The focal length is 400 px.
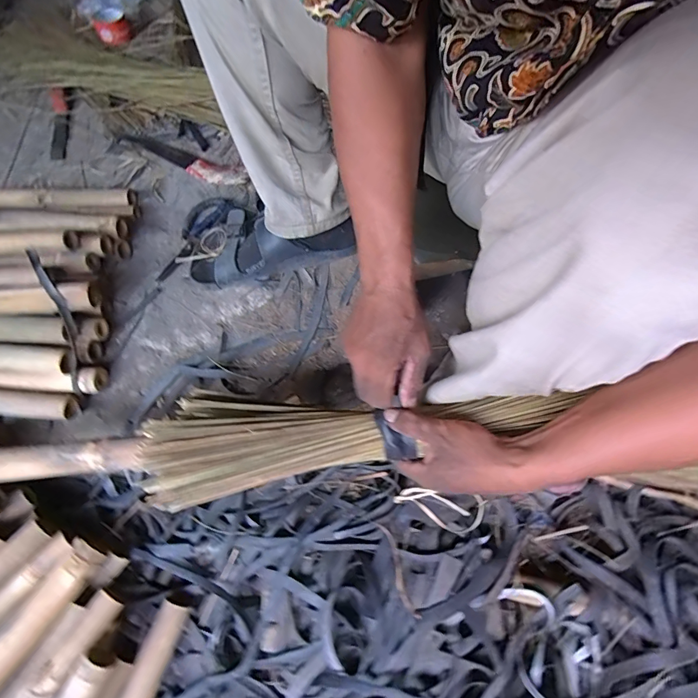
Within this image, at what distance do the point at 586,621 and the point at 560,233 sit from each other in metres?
0.535

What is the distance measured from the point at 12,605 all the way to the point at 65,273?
0.453 metres

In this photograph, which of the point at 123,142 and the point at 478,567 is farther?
the point at 123,142

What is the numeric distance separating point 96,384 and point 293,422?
0.337 metres

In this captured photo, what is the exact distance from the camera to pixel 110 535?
0.557 m

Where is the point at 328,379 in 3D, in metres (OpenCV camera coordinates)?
(-0.031, 0.047, 0.608)

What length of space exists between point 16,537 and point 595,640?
0.729m

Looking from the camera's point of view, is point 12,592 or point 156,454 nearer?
point 156,454

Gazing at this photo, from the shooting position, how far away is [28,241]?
59.0 cm

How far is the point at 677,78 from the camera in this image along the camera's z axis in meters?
0.139

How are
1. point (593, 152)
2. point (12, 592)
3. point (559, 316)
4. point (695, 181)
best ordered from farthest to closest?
point (12, 592), point (559, 316), point (593, 152), point (695, 181)

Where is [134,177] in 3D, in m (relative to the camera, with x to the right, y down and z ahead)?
(-0.426, -0.338, 0.783)

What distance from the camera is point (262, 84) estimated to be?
0.451m

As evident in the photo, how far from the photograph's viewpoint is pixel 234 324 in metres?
0.645

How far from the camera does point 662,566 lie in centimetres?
48.8

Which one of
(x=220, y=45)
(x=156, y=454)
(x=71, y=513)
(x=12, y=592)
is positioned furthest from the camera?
(x=71, y=513)

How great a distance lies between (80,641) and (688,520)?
771 millimetres

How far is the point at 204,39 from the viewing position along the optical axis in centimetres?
44.7

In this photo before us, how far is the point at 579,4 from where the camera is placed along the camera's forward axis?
0.213 metres

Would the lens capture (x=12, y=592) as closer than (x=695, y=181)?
No

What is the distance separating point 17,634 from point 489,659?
1.759ft

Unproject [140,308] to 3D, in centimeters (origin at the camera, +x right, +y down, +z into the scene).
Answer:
(-34.4, -6.7, 64.9)

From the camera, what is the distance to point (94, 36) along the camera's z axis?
103.7cm
